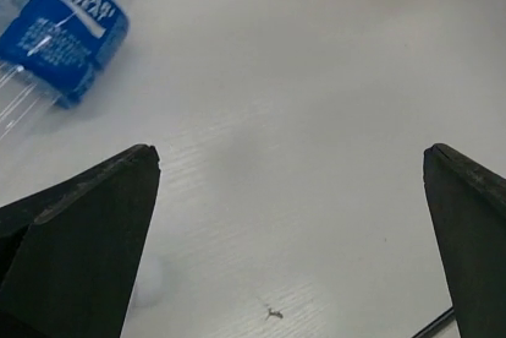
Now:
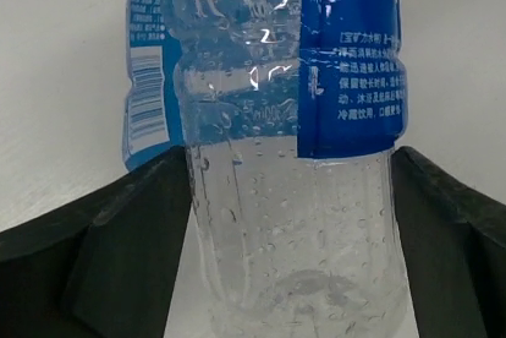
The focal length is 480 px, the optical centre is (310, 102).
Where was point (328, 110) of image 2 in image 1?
moved
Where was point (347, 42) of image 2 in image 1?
moved
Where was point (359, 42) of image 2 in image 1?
moved
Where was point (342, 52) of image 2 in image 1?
moved
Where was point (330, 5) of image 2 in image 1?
moved
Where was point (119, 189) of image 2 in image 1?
on the gripper
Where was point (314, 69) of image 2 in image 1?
moved
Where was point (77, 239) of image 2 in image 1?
on the gripper
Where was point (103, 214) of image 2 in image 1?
on the gripper
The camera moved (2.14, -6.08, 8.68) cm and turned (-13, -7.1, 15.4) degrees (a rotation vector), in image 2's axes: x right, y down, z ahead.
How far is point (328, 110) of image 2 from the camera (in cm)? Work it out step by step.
In image 1: it moved, so can't triangulate
Estimated depth ≈ 12.6 cm
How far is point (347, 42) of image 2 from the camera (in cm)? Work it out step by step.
In image 1: it moved, so can't triangulate
Estimated depth ≈ 12.8 cm
